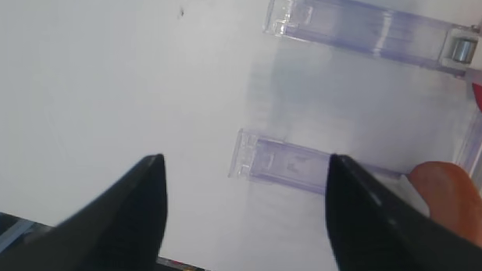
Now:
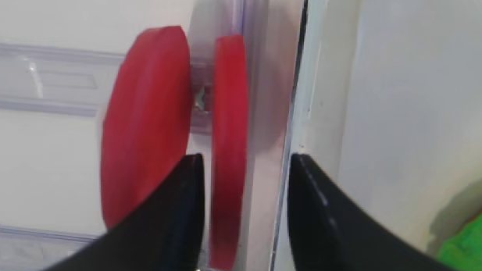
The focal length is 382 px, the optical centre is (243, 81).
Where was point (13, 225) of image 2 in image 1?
[298, 142]
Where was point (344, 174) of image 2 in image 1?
out of view
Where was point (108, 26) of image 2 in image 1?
out of view
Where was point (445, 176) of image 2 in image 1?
out of view
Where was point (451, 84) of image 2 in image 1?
out of view
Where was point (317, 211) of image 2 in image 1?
on the gripper
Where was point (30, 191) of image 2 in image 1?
[325, 115]
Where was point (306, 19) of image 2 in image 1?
out of view
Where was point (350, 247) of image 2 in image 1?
on the gripper
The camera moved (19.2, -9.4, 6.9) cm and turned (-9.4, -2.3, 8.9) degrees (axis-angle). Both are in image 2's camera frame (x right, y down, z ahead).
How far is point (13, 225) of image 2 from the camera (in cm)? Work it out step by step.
Same point in image 1: (298, 142)
Lens distortion: small
Corrected for the turn = (298, 142) rotated by (9.4, 2.3, -8.9) degrees = (317, 69)
Shift in x = 317 - 13 = 304 px
Pixels from centre = 317 - 243 = 74 px
Depth = (focal length * move right - pixels from centre * move ahead) / shift = (382 * 19.2 - 74 * 6.9) / 304 = (7334.4 - 510.6) / 304 = 6823.8 / 304 = 22.4 cm
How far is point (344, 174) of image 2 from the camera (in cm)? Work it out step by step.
Same point in image 1: out of view, so can't triangulate
Depth ~ 19.5 cm
